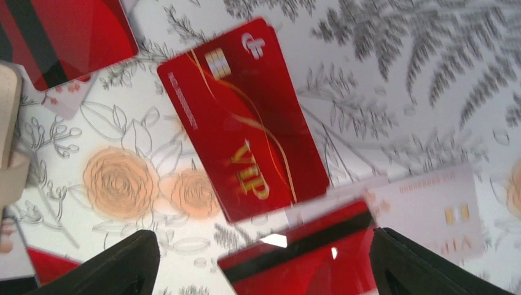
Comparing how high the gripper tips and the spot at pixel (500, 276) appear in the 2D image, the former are higher.
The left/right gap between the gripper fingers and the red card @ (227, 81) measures 0.019 m left.
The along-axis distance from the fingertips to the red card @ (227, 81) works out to 0.051 m.
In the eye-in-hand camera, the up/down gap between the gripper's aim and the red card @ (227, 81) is 0.048 m up.
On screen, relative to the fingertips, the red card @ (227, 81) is higher.
